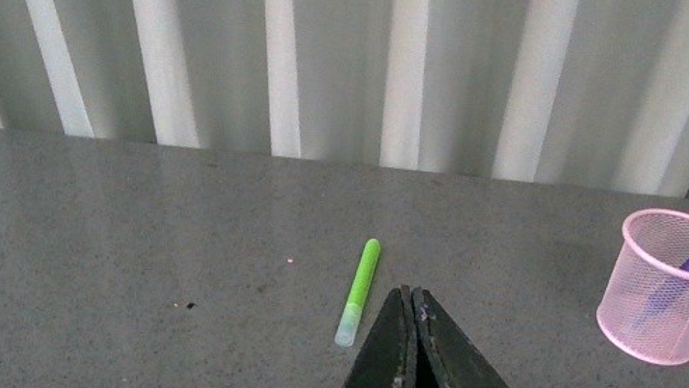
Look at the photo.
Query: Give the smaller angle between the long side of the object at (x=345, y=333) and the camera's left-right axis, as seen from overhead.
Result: 76°
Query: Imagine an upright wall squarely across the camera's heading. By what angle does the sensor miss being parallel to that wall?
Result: 31°
